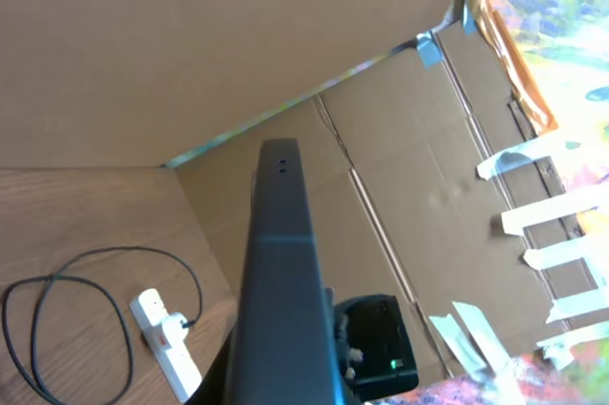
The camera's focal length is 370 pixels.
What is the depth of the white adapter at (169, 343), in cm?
64.5
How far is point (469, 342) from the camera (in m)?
0.935
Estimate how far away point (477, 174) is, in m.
0.894
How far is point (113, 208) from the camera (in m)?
0.724
